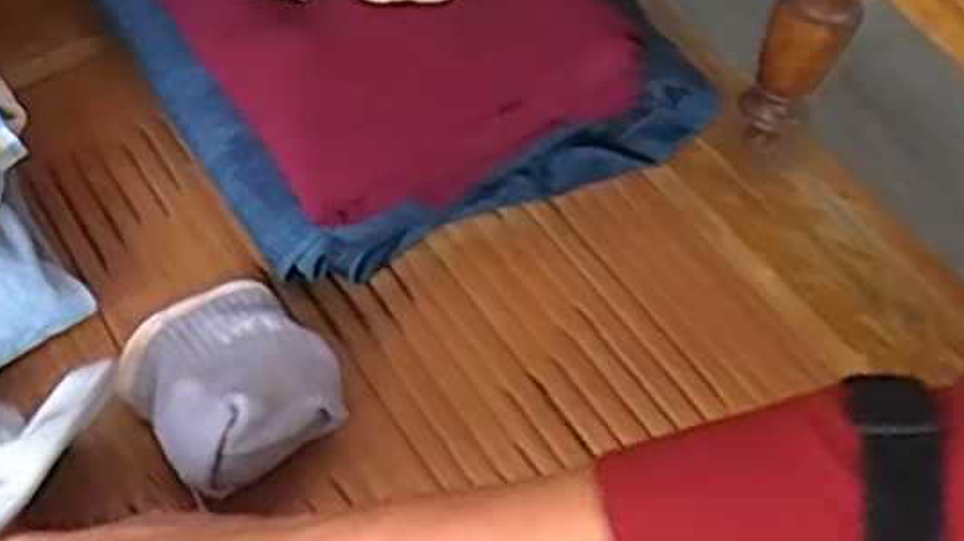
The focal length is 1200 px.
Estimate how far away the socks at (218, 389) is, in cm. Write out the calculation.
Endpoints: (163, 454), (330, 346)
Actual size ≈ 8.6 cm
Size in the image = √((330 - 163)² + (454 - 346)²) = 199 px
Depth = focal length × actual size / size in the image = 1200 × 8.6 / 199 = 51.9 cm
